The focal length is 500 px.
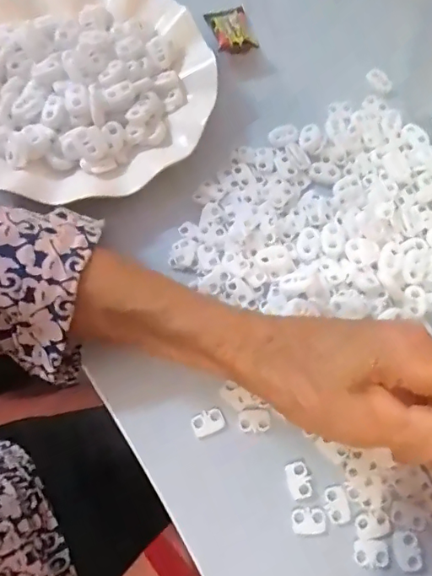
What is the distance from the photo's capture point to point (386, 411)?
0.698 ft

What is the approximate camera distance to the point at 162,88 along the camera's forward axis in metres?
0.343

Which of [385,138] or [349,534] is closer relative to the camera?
[349,534]

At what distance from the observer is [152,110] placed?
336 millimetres

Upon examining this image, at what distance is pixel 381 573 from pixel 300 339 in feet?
0.449

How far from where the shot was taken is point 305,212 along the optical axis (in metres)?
0.332

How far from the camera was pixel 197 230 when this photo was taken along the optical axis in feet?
1.075

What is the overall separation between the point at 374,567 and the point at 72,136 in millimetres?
305

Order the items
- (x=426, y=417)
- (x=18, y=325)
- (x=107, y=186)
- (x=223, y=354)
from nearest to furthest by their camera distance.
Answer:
(x=426, y=417) → (x=223, y=354) → (x=18, y=325) → (x=107, y=186)

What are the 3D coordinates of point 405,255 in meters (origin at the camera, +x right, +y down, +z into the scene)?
(0.122, -0.021, 0.317)

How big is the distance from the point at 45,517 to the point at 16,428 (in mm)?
110

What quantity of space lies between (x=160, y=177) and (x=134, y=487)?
0.295 metres

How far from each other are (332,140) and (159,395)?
0.209 m

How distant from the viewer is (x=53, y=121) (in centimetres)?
32.9

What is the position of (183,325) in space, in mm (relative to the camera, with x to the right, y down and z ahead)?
(-16, 18, 252)

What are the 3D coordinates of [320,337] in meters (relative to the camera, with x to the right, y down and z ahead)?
(0.047, 0.022, 0.226)

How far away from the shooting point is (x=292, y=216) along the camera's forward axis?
1.083ft

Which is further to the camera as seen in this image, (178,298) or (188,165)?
(188,165)

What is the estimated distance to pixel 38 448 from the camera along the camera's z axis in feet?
1.557

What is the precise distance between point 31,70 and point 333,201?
227 mm

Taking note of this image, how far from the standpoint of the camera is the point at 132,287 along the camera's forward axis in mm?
264

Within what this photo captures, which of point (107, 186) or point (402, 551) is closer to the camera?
point (402, 551)

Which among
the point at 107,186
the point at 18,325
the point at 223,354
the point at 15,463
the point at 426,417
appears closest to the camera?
the point at 426,417
